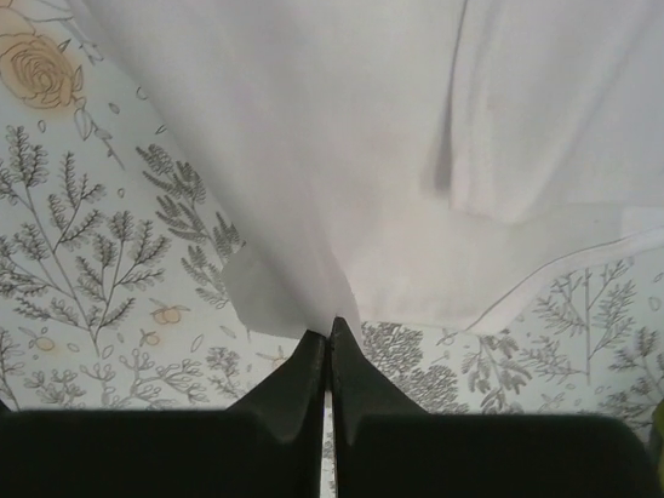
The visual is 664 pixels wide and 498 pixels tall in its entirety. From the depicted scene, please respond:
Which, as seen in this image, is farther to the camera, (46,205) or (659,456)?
(659,456)

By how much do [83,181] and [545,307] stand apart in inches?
9.17

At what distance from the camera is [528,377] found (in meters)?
0.28

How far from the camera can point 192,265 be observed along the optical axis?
22.4 cm

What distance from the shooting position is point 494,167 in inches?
8.17

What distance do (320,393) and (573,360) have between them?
0.24 meters

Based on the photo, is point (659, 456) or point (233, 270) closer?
point (233, 270)

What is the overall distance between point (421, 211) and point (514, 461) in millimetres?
189

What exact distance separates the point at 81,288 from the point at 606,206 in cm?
25.2

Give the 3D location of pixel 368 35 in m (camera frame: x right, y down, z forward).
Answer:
(0.014, -0.078, 0.176)

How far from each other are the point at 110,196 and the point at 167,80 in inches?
2.33

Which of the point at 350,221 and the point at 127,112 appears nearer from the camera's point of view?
the point at 127,112

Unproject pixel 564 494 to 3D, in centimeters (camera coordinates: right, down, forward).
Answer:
(1.5, 1.6, 2.9)

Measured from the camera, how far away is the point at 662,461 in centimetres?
30.4

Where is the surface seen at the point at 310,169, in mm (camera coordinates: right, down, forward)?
(-9, -33, 201)

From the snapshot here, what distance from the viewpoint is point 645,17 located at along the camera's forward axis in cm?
17.9

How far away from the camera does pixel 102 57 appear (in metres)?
0.17

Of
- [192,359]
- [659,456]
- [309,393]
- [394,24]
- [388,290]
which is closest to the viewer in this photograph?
[309,393]

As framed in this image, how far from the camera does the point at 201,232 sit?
8.45 inches

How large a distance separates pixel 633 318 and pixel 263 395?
0.25 m

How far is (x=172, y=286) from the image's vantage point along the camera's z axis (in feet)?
0.75

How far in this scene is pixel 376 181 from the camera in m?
0.21

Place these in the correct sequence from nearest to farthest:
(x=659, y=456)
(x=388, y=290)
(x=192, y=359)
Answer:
(x=388, y=290) → (x=192, y=359) → (x=659, y=456)
